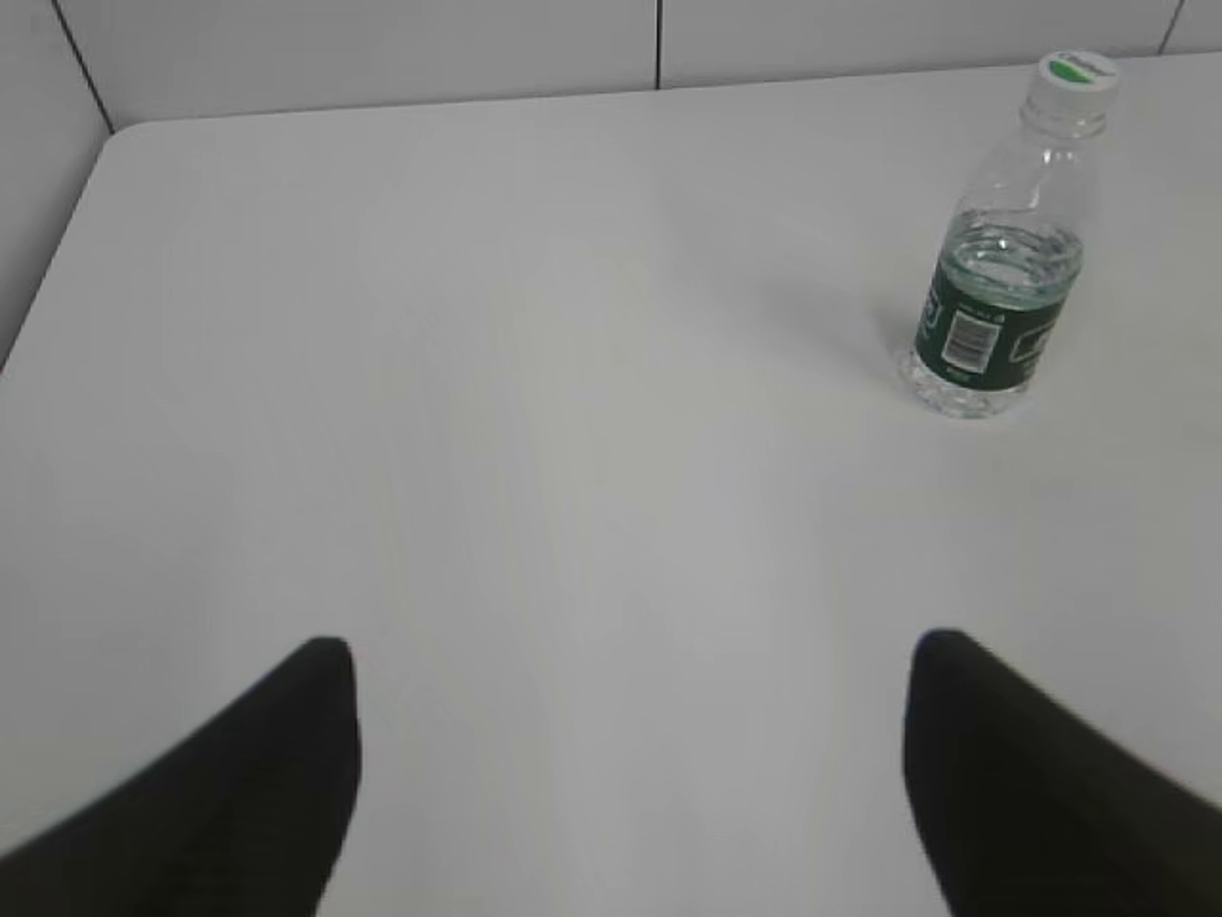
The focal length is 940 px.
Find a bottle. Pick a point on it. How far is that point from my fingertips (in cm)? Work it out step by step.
Where the fingertips would meet: pixel (632, 704), depth ≈ 12.0 cm
Bottle: pixel (1012, 249), depth ≈ 41.7 cm
Ahead = object depth - fingertip depth = 41.7 - 12.0 = 29.7 cm
Right of the fingertips ≈ 17.5 cm
Down from the fingertips ≈ -11.4 cm
Straight-line distance = √(ahead² + right² + down²) = √(29.7² + 17.5² + (-11.4)²) = 36.3 cm
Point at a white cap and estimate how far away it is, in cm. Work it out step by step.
Location: (1075, 85)
Edge pixels: (1068, 117), (1081, 52)
Size in the image = √((1081 - 1068)² + (117 - 52)²) = 66 px
Physical size ≈ 2.7 cm
Distance from the camera = focal length × physical size / size in the image = 940 × 2.7 / 66 = 38.5 cm
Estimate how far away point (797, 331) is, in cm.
52.5
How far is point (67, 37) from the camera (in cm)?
63.2
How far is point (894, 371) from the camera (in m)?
0.501
